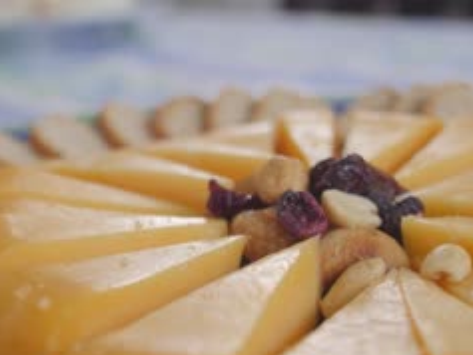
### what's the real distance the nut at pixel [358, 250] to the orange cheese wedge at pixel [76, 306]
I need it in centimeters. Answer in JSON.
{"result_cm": 8.4}

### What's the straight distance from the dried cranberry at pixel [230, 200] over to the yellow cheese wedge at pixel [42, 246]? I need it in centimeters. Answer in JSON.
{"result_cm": 6.5}

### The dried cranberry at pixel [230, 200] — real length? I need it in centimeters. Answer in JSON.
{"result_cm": 1.7}

